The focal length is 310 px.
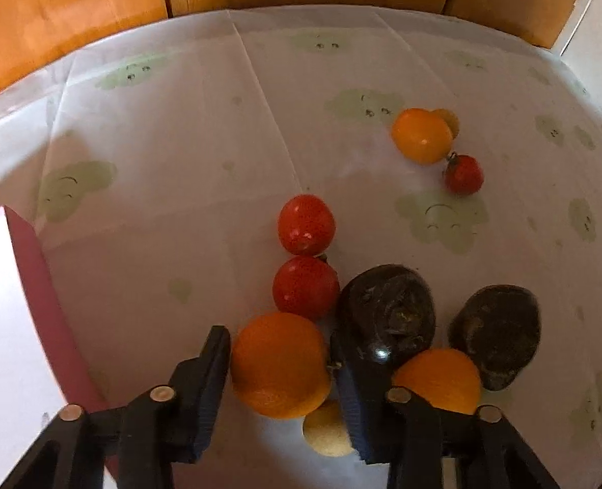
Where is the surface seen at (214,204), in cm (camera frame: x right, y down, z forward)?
(-4.4, -2.0, 15.4)

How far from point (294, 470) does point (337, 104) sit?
21.5 centimetres

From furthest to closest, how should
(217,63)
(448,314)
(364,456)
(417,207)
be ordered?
(217,63) > (417,207) > (448,314) > (364,456)

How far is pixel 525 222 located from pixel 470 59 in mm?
221

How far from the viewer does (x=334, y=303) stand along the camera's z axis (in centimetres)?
12.9

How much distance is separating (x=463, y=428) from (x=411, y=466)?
2.5 centimetres

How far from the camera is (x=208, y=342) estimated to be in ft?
0.320

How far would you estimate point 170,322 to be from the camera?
0.413 feet

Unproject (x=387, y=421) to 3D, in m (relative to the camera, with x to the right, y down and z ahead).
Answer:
(0.023, 0.044, 0.068)

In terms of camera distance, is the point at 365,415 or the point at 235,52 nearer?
the point at 365,415

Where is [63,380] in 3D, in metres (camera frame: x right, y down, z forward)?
(-0.087, 0.051, 0.083)

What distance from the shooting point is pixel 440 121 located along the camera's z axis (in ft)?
0.558

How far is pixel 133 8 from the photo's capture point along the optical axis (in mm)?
225

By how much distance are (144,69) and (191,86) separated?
5.6 cm

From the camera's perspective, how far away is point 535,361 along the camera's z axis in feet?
0.452

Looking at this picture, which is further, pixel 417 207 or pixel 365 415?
pixel 417 207

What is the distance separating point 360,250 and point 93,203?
0.147 m

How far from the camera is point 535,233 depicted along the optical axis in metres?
0.180

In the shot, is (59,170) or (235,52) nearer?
(59,170)

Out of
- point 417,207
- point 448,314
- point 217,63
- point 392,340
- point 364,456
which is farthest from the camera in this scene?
point 217,63

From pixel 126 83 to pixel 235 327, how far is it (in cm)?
20.4

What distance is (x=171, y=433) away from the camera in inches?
2.41

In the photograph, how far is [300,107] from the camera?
19.5 cm
